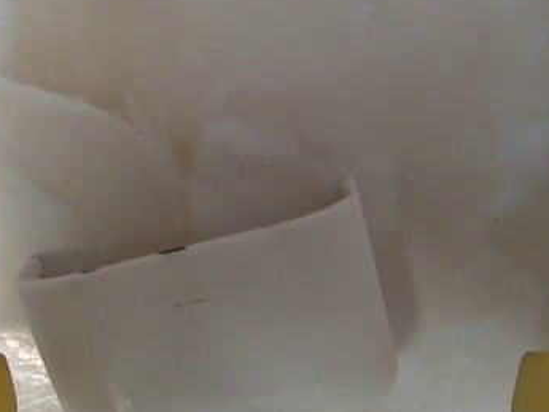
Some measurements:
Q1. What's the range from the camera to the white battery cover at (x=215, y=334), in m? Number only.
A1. 0.096

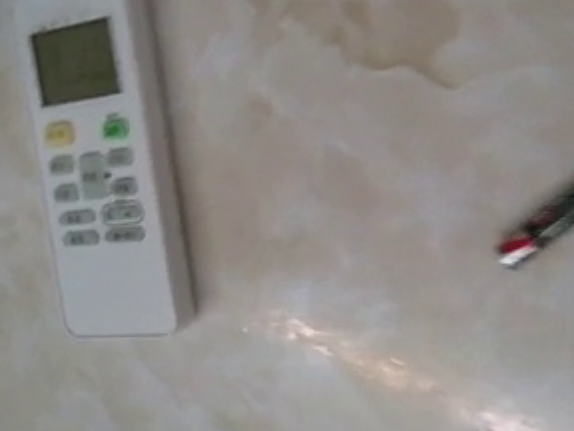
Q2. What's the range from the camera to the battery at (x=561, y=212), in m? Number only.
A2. 0.227

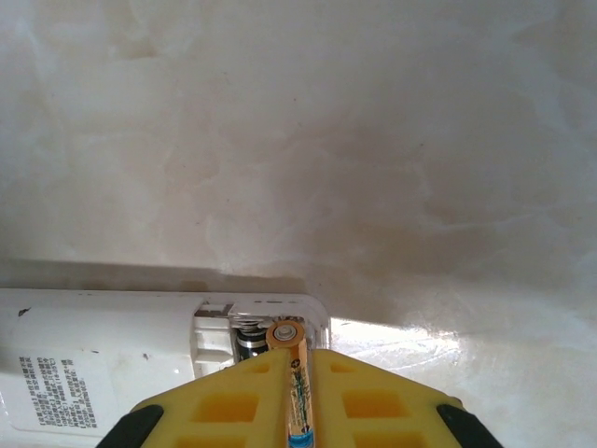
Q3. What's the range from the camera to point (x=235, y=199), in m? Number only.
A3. 0.103

